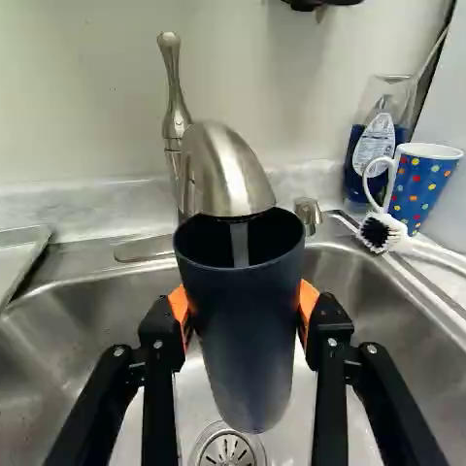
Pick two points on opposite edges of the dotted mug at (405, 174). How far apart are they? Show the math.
Physical size ≈ 10.8 cm
Edges: (377, 158), (439, 195)
Size in the image = sqrt((439 - 377)^2 + (195 - 158)^2) = 72 px
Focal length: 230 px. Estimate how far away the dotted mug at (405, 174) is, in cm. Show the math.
Distance = focal length * physical size / size in the image = 230 * 10.8 / 72 = 34.5 cm
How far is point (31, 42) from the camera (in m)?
0.29
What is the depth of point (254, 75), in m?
0.37
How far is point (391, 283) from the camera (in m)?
0.34
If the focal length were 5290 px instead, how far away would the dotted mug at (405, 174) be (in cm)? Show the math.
Distance = focal length * physical size / size in the image = 5290 * 10.8 / 72 = 793.5 cm
